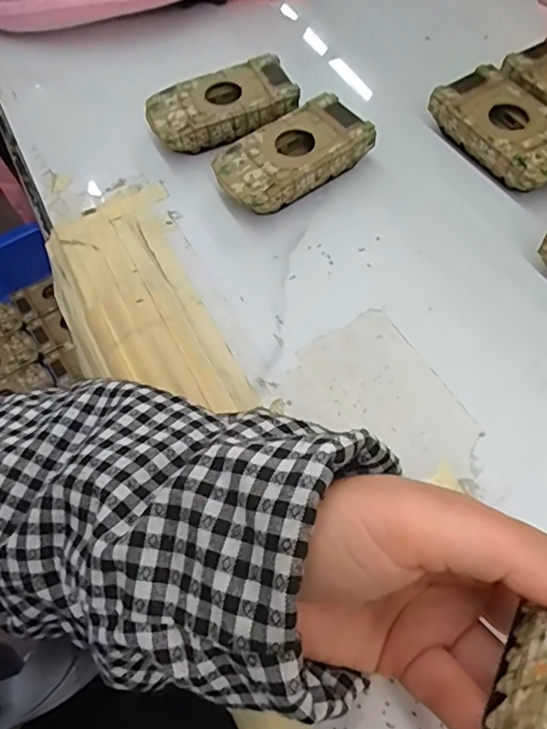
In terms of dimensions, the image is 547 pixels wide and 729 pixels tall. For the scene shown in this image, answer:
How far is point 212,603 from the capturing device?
6.50 inches

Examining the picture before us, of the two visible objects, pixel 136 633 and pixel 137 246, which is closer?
pixel 136 633

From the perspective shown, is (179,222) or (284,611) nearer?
(284,611)

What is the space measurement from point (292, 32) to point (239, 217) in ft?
0.81

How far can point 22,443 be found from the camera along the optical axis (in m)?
0.24

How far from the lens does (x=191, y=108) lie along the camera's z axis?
0.36 metres

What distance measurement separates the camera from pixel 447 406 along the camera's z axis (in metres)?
0.28

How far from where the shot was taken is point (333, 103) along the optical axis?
1.170ft

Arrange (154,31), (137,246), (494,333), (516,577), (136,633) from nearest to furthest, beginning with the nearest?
(516,577) → (136,633) → (494,333) → (137,246) → (154,31)

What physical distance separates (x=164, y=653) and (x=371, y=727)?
98 mm

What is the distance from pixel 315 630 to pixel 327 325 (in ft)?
0.54

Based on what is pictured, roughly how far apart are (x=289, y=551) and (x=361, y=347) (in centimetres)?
16.1

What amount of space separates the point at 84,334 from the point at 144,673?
7.06 inches

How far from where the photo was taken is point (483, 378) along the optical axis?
0.29 meters

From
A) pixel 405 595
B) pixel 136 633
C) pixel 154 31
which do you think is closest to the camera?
pixel 136 633

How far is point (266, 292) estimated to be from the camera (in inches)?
12.58

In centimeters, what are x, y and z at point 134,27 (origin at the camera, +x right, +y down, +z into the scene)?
(-11.5, -28.0, 46.1)

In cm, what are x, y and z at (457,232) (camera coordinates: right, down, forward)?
(10.9, -7.9, 33.1)

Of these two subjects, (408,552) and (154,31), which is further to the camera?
(154,31)

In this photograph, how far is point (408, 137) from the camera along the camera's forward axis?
1.225 feet

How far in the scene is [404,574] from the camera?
0.16 metres

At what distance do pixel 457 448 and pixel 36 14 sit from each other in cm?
43.1

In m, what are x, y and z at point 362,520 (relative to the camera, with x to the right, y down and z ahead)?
(0.026, 0.046, 0.163)
